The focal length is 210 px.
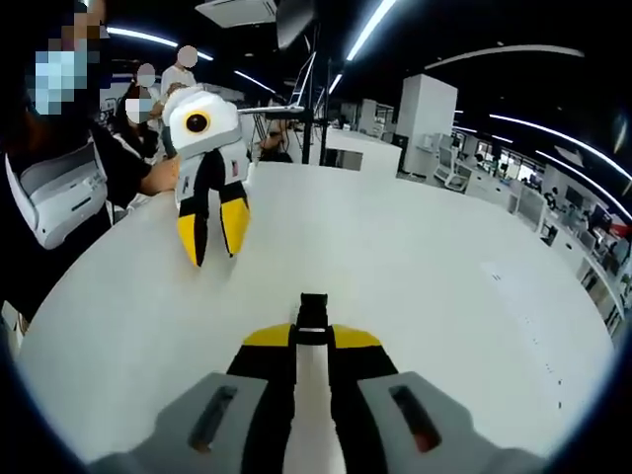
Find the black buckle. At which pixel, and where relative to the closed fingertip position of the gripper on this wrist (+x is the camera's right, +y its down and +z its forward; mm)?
(313, 309), offset (-13, -2, 15)

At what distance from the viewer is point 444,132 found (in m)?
3.593

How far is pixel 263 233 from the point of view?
0.264m

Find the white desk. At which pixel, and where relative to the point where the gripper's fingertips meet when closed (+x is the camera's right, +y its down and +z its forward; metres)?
(444, 296), offset (0.135, 0.014, 0.068)

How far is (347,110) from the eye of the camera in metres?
4.806

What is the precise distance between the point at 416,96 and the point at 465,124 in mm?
1823

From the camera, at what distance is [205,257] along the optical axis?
209 millimetres

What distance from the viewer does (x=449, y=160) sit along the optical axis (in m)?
2.487

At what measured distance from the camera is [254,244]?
241mm

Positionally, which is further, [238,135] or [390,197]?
[390,197]

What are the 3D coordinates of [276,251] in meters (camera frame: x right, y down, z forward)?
(-0.045, 0.018, 0.235)

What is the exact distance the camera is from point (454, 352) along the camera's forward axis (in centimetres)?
13.4

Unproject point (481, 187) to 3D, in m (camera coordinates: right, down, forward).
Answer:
(2.160, -0.628, 2.018)

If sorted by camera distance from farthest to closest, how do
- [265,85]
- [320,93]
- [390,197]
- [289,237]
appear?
[265,85] → [320,93] → [390,197] → [289,237]

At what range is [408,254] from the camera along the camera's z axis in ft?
0.851

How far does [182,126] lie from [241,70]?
19.850ft

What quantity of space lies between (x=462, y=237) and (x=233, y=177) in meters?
0.392

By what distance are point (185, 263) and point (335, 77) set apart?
238.43 inches
